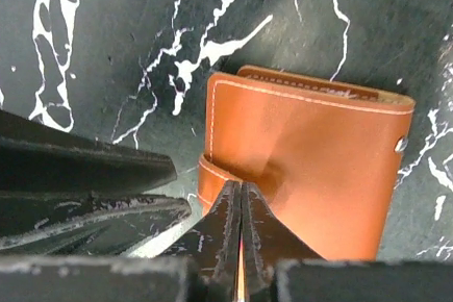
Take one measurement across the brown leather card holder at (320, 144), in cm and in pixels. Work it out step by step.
Physical span: about 7.9 cm
Edges: (205, 145), (393, 182)
Span in pixels = sqrt((393 - 205)^2 + (182 - 145)^2) = 192 px
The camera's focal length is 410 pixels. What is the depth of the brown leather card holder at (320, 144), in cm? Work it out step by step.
Depth = focal length * physical span / span in pixels = 410 * 7.9 / 192 = 16.9 cm
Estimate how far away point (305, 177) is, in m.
0.162
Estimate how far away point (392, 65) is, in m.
0.153
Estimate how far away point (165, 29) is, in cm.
18.0
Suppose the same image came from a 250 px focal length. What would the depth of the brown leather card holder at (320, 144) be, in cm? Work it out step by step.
Depth = focal length * physical span / span in pixels = 250 * 7.9 / 192 = 10.3 cm
